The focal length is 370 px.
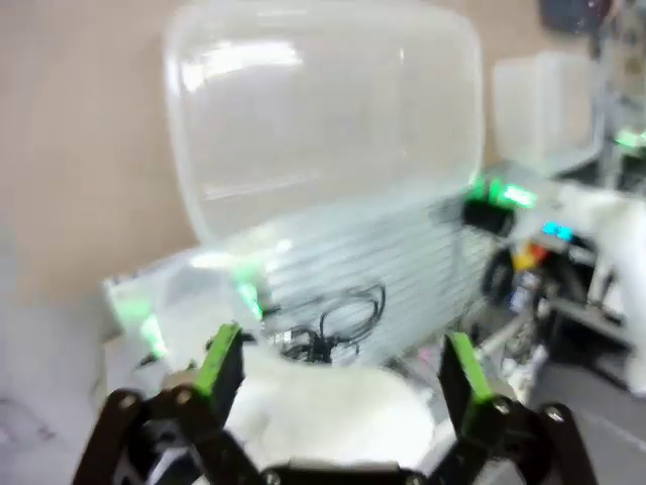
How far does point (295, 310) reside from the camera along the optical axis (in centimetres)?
64.4

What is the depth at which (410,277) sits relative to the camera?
790mm

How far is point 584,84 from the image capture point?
723 mm

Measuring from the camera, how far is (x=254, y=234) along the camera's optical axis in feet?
1.343

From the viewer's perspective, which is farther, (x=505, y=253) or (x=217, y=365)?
(x=505, y=253)

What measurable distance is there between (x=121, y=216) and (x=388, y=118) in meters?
0.337

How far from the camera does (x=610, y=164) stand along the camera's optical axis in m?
1.392

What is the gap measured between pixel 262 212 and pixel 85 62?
24.9 cm

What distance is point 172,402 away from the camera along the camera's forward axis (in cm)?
9.2

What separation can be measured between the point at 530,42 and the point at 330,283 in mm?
621

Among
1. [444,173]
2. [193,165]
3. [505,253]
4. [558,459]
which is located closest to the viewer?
[558,459]

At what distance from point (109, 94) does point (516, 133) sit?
1.926 feet

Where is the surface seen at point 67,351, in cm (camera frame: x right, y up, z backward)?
(-48.5, -19.5, -55.5)

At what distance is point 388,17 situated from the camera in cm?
39.7

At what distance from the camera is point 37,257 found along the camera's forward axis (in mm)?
287

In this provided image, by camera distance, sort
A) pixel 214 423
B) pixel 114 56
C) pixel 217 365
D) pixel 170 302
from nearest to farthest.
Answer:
pixel 214 423, pixel 217 365, pixel 114 56, pixel 170 302

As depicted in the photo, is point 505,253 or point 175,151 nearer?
point 175,151

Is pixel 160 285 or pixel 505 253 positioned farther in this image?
pixel 505 253

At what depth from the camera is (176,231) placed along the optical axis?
359 millimetres

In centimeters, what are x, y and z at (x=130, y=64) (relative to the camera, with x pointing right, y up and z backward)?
(-18.1, 17.2, -28.0)

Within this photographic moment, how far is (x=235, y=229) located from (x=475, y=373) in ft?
1.067

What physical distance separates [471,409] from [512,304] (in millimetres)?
1066

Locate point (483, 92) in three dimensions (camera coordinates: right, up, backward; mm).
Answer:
(265, 256, -526)
